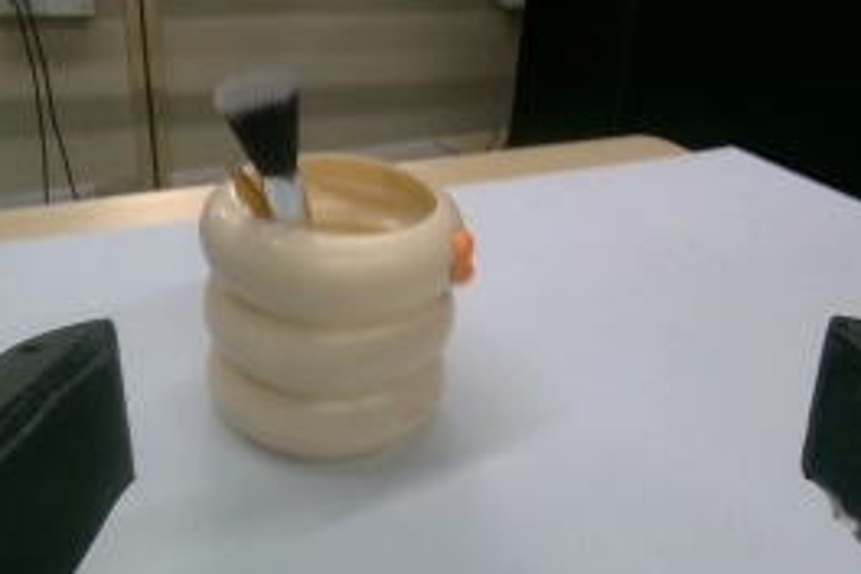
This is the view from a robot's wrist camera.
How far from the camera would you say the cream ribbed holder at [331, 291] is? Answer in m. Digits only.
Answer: 0.238
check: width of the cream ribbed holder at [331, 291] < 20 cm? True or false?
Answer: true
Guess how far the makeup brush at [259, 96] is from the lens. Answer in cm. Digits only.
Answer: 21.0
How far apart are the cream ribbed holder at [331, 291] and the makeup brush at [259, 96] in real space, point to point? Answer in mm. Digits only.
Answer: 67
